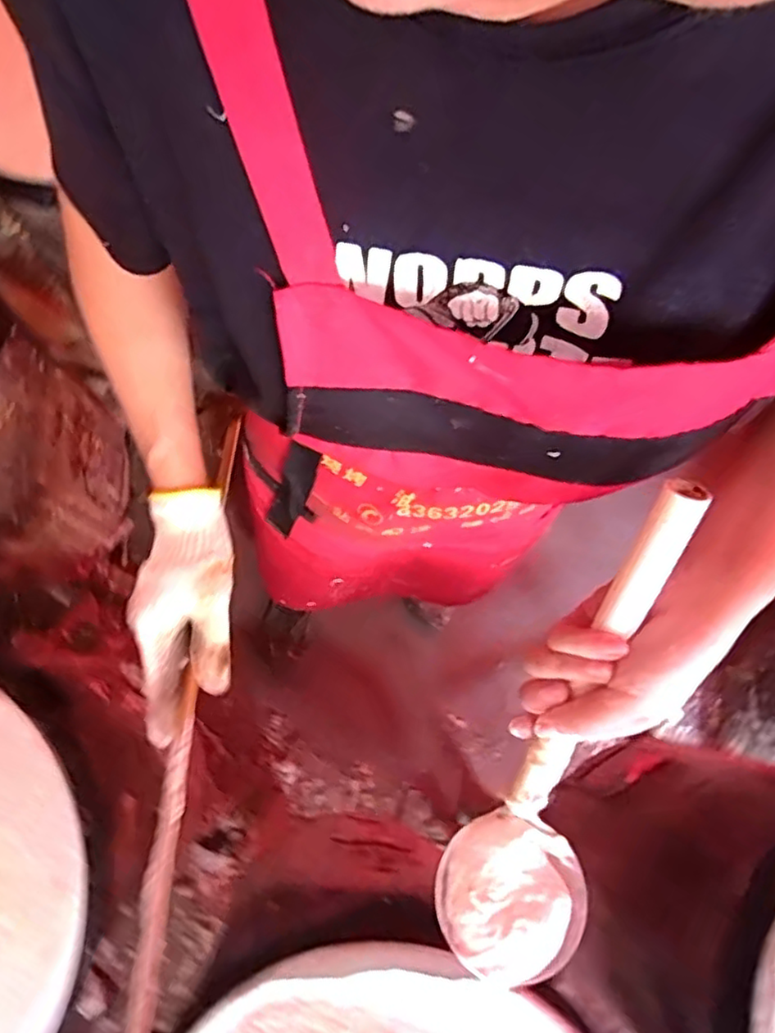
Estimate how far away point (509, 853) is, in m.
0.334
